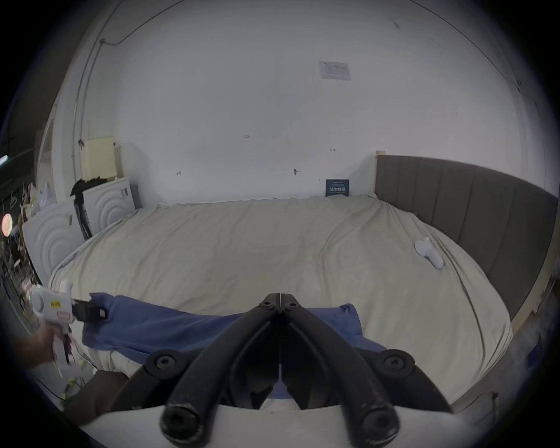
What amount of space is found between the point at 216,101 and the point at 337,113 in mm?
907

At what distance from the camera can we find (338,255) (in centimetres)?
44.8

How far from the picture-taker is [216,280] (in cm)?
39.2

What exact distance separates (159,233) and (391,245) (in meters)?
0.962

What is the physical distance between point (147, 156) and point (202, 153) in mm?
680

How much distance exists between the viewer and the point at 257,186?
1222mm

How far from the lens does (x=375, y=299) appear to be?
293 millimetres

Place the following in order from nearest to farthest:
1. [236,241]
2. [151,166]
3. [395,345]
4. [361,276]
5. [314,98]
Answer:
[395,345]
[361,276]
[236,241]
[314,98]
[151,166]

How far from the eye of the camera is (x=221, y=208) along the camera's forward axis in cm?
100.4

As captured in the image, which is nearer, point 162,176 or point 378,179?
point 378,179

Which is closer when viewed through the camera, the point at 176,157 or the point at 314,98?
the point at 314,98

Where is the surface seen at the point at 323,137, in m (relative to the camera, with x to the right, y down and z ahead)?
(0.305, -0.614, 1.043)

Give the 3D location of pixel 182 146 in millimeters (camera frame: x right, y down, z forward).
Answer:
(-817, -651, 1142)

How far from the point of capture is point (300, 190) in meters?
1.205

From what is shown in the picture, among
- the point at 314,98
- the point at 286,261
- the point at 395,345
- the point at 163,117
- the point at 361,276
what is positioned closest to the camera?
the point at 395,345

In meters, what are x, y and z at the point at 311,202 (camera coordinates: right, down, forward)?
(0.191, -0.134, 0.985)

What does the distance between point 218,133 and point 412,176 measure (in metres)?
1.282

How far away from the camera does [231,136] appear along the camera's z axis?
1.094 metres

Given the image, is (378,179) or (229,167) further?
(229,167)

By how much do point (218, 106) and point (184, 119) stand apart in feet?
1.075

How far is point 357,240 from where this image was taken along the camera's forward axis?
19.95 inches

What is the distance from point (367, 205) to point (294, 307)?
88.1 centimetres

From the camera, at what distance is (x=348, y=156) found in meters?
1.071
